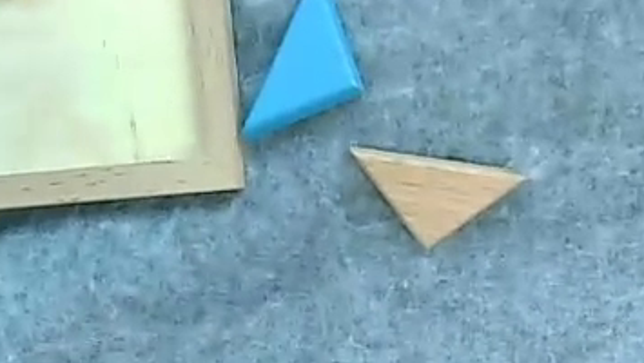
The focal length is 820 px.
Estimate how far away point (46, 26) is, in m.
0.22
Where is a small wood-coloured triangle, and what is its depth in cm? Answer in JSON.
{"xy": [439, 191], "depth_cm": 21.8}
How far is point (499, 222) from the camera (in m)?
0.23
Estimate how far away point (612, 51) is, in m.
0.22
